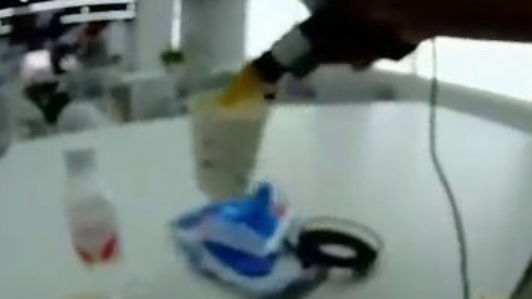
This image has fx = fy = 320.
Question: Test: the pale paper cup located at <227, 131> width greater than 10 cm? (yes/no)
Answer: No

